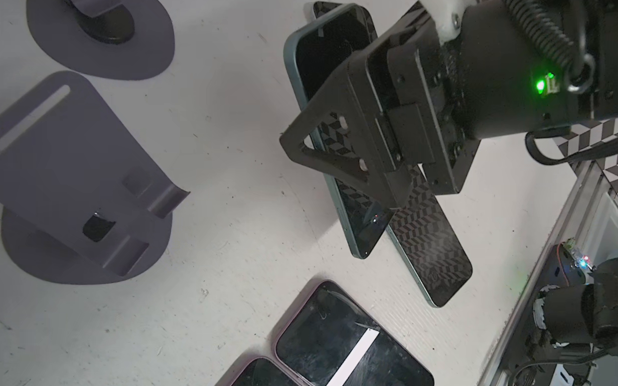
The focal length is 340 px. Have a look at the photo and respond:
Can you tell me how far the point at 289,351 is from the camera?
0.854ft

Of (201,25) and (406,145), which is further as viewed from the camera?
(201,25)

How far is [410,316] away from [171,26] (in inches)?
12.28

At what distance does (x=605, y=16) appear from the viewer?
99mm

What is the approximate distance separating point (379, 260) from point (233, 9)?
25.5 cm

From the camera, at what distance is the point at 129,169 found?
213 mm

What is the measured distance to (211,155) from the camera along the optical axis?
29.9 centimetres

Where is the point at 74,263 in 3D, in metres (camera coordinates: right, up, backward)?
(-0.141, -0.044, -0.250)

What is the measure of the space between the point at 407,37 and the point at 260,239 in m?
0.195

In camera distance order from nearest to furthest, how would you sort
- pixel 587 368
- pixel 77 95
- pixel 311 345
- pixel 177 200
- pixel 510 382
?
pixel 77 95 → pixel 177 200 → pixel 311 345 → pixel 510 382 → pixel 587 368

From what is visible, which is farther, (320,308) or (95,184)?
(320,308)

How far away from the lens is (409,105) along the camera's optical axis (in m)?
0.131

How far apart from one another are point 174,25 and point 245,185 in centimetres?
13.6

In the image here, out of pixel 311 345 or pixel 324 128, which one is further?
pixel 311 345

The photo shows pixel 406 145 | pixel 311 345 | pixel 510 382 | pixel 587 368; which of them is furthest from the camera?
pixel 587 368

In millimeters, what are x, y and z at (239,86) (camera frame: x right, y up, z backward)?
(-54, 84, -324)

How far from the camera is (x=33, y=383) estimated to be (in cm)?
22.7

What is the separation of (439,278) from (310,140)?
0.691ft

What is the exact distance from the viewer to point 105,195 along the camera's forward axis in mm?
205

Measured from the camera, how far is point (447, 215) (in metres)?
0.356

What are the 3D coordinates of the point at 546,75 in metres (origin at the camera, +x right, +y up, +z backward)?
(0.091, 0.043, -0.116)

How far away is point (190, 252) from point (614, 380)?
21.44 inches

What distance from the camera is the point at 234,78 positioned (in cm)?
32.5
